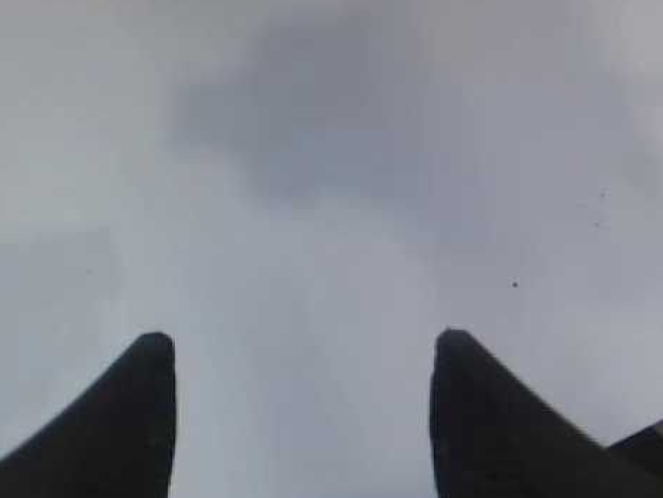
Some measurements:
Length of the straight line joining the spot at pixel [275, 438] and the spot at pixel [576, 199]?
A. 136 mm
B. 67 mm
A
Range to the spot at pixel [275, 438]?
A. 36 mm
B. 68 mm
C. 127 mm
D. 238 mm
D
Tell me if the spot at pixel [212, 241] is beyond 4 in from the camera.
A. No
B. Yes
B
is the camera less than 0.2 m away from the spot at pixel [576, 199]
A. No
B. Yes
A
